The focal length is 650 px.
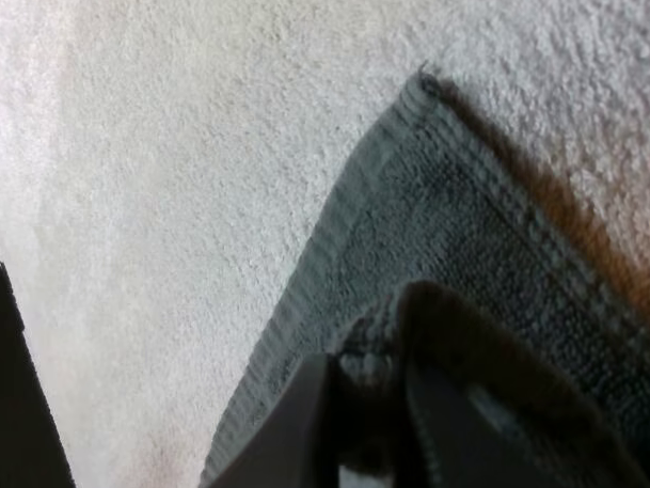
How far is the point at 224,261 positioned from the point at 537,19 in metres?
0.166

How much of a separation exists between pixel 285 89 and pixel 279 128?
1.4 cm

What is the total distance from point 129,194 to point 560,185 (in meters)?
0.240

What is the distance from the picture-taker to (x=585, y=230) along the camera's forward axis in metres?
0.141

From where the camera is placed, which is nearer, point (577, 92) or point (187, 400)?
point (577, 92)

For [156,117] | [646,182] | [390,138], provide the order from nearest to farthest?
[646,182]
[390,138]
[156,117]

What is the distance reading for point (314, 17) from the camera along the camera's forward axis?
192 millimetres

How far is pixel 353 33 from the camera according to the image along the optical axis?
0.594 ft

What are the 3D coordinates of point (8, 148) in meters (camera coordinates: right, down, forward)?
(-0.230, -0.069, 0.483)

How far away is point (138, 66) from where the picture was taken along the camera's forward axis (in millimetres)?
288

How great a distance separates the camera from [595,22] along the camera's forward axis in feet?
0.422

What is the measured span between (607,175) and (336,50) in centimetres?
8.8

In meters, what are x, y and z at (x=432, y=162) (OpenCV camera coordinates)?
(0.029, -0.022, 0.172)

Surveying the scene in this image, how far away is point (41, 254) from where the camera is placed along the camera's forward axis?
47.8 cm

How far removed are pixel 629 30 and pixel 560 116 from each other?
2.1 centimetres

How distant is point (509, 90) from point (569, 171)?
0.023 meters

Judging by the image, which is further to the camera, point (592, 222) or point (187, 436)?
point (187, 436)

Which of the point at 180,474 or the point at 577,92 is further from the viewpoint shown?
the point at 180,474

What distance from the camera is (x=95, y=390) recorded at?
452 mm

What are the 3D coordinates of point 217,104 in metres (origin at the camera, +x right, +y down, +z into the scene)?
(-0.040, -0.052, 0.245)

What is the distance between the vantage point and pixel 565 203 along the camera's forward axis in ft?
0.468

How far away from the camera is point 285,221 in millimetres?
228

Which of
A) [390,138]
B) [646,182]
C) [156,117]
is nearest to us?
[646,182]
